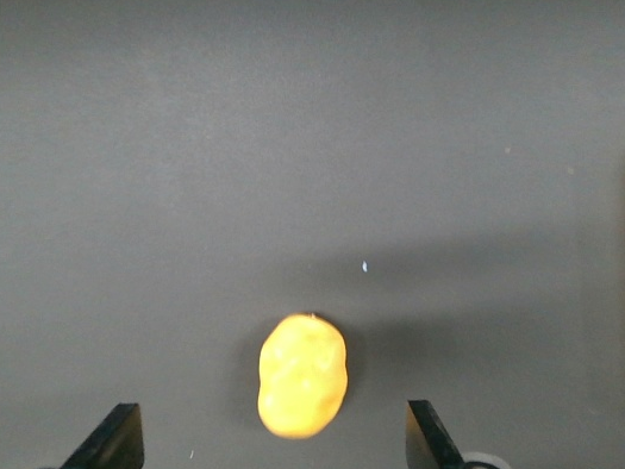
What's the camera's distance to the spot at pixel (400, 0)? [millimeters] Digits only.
351
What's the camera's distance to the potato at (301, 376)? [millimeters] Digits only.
329
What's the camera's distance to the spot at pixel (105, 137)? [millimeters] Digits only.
355
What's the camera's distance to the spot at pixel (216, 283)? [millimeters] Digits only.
369
